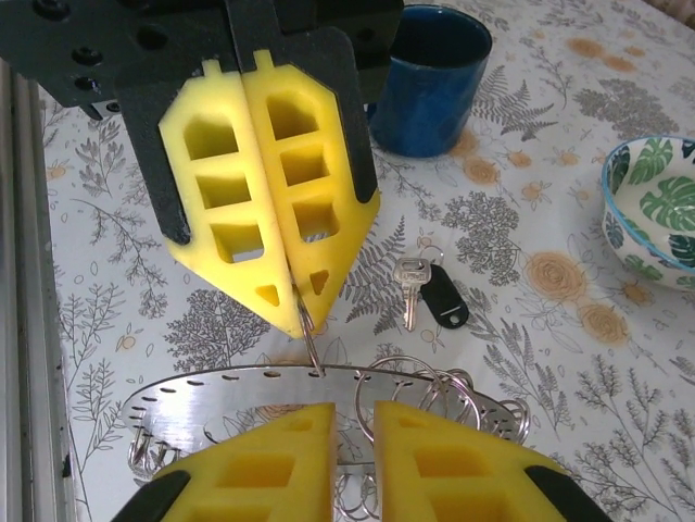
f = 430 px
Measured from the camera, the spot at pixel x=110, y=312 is 26.2 centimeters away.
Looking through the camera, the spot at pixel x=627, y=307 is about 27.9 centimeters away.
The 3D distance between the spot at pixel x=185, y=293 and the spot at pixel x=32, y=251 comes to 12.0 centimeters.
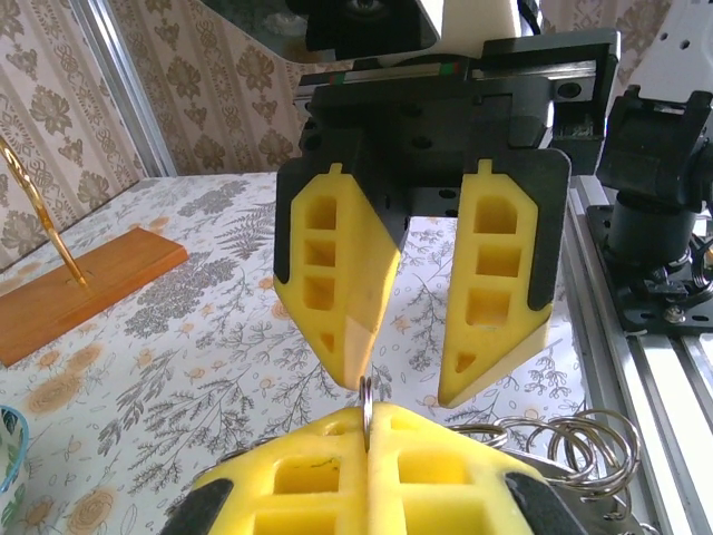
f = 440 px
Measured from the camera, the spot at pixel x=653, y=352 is 32.2 centimeters away.
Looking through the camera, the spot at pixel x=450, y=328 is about 11.3 centimeters away.
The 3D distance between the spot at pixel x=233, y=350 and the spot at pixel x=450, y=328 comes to 31.5 centimeters.
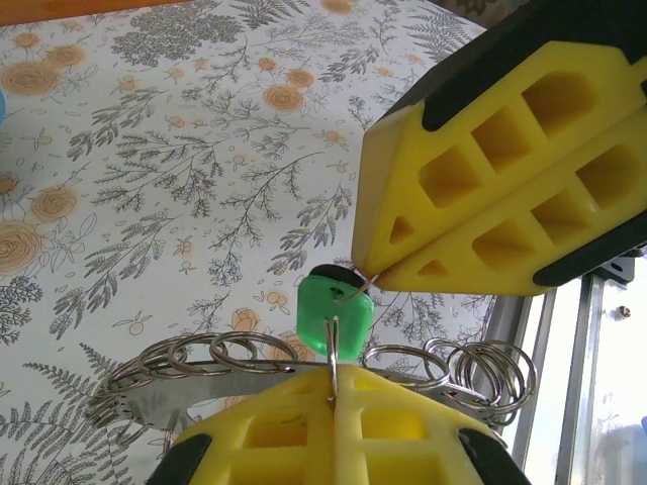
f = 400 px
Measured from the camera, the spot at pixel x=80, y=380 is 22.0 centimeters away.
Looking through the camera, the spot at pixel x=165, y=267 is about 26.7 centimeters away.
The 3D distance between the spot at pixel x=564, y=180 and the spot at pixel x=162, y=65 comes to 40.1 centimeters.
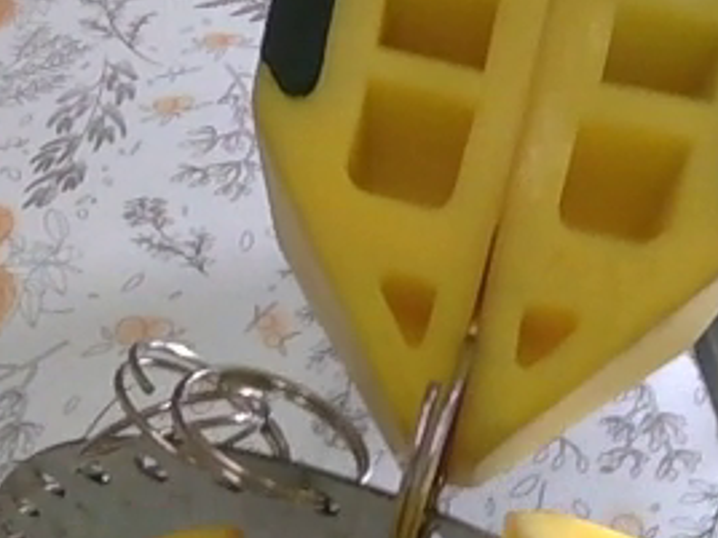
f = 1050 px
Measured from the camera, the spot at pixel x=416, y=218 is 9.5 centimeters away.
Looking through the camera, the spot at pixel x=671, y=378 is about 34.5 centimeters away.
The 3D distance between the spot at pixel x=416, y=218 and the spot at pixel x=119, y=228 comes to 32.4 centimeters.
